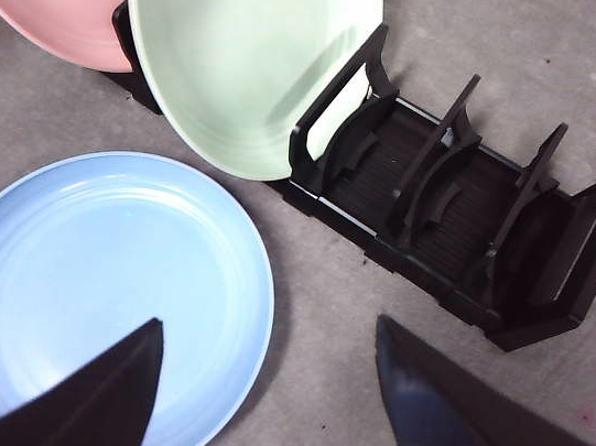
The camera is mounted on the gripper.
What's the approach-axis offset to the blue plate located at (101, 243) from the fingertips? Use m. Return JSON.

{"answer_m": 0.194}

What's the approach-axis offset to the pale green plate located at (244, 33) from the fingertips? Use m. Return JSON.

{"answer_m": 0.229}

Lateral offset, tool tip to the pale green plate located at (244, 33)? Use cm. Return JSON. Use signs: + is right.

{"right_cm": -1.6}

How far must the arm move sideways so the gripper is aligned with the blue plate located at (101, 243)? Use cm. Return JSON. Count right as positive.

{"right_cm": -11.0}

